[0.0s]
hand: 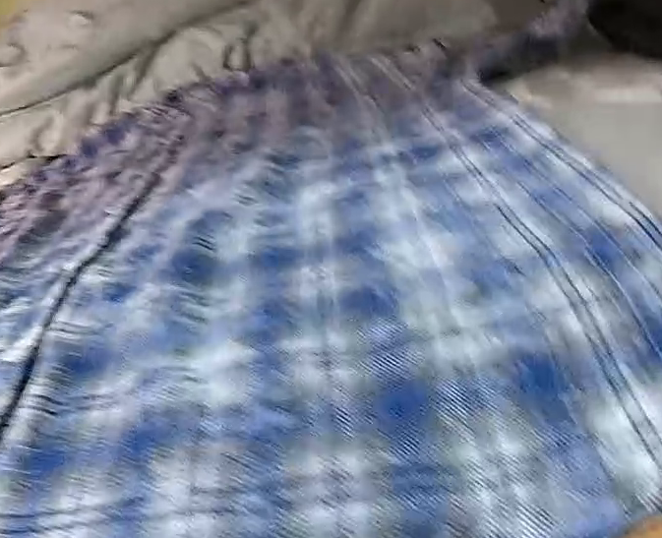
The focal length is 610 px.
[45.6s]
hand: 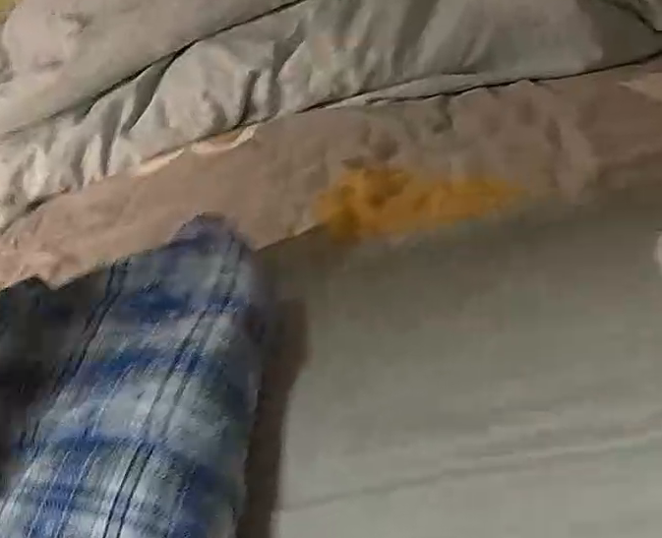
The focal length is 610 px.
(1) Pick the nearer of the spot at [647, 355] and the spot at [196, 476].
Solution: The spot at [196, 476].
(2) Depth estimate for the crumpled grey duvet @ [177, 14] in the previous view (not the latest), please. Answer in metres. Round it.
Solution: 0.79 m.
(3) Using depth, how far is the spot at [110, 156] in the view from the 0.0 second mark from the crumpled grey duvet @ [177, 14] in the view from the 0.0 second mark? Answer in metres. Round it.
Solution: 0.26 m.
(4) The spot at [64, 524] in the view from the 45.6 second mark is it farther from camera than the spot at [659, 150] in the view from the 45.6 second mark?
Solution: No.
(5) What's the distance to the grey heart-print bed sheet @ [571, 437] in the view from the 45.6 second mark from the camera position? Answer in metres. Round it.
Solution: 0.21 m.
